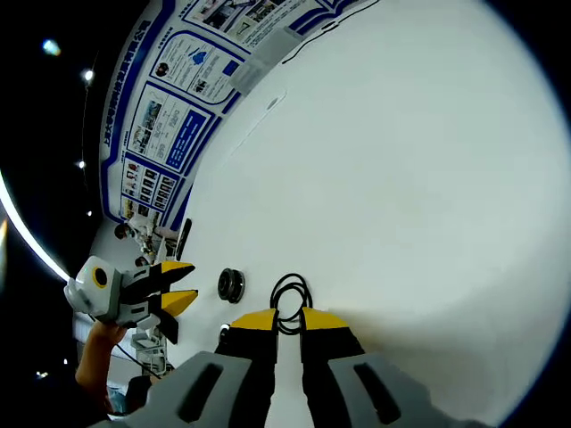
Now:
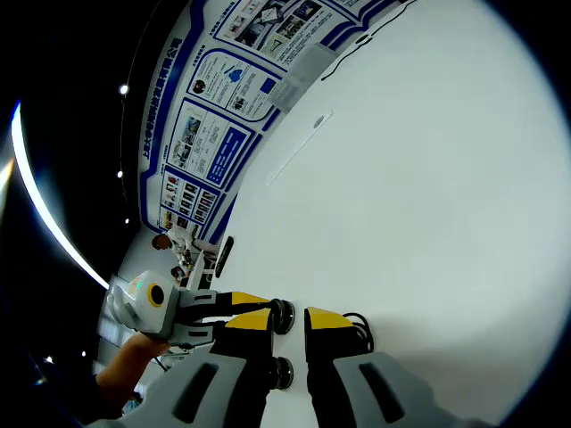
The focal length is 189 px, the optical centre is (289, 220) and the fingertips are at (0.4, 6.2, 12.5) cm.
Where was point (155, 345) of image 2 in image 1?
[110, 330]
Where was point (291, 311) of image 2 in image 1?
[241, 280]
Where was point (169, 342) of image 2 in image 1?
[117, 323]
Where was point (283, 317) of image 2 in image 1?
[233, 286]
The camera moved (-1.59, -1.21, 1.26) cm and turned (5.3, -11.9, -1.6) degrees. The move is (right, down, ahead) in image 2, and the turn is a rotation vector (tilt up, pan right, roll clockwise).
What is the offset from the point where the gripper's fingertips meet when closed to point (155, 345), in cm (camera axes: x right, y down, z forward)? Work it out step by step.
In image 1: (110, 330)
Lens distortion: too large to triangulate
Estimated depth: about 15.8 cm
Right of the camera: about -17.3 cm
Down from the camera: about 16.2 cm
Offset = (right, down, depth) - fingertips = (-17.3, 16.2, 15.8) - (0.4, 6.2, 12.5) = (-17.7, 10.0, 3.3) cm
Would the fingertips close on that exact spot? no
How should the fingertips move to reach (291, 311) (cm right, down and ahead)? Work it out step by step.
In image 1: (241, 280)
Lens distortion: too large to triangulate
Estimated depth: about 20.0 cm
Right of the camera: about 0.2 cm
Down from the camera: about 10.4 cm
Offset = (right, down, depth) - fingertips = (0.2, 10.4, 20.0) - (0.4, 6.2, 12.5) = (-0.2, 4.2, 7.5) cm
Would the fingertips close on that exact spot? no
